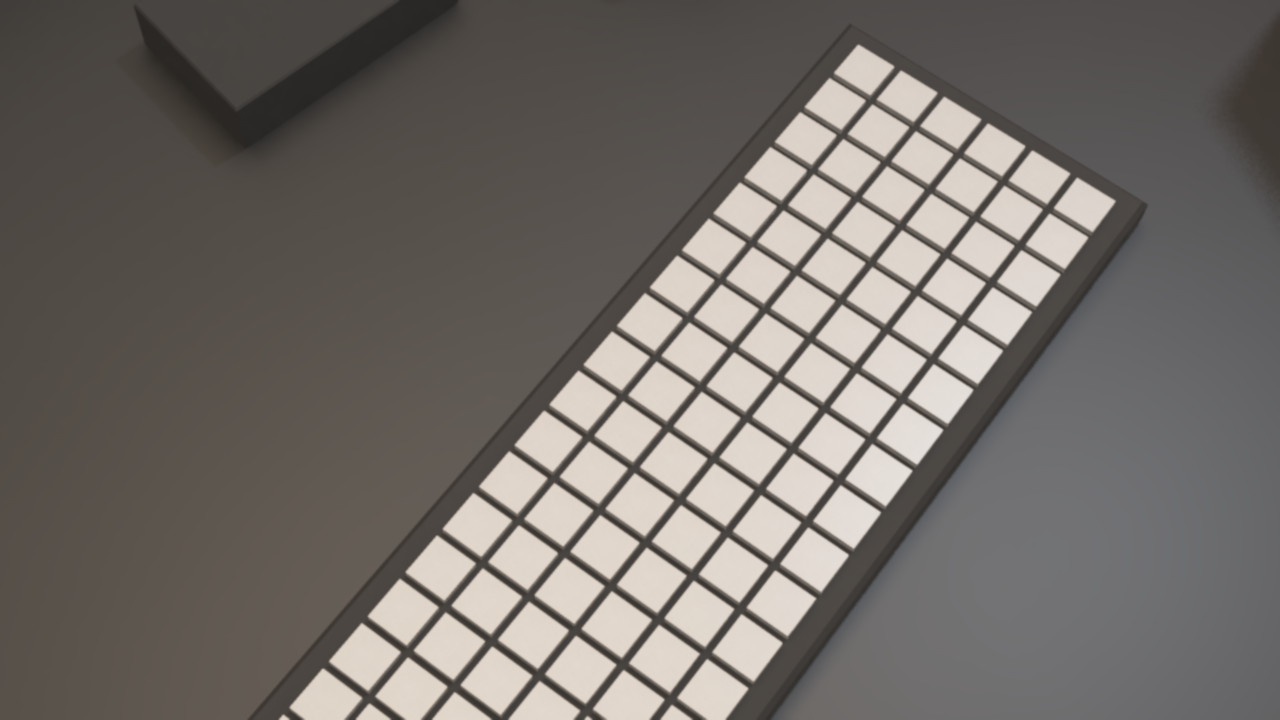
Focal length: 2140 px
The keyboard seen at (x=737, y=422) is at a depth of 72 centimeters.
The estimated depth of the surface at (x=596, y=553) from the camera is 70 centimeters.
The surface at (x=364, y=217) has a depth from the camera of 77 centimeters.
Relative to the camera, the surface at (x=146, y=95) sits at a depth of 79 centimeters.
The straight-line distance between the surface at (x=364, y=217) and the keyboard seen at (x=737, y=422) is 16 centimeters.
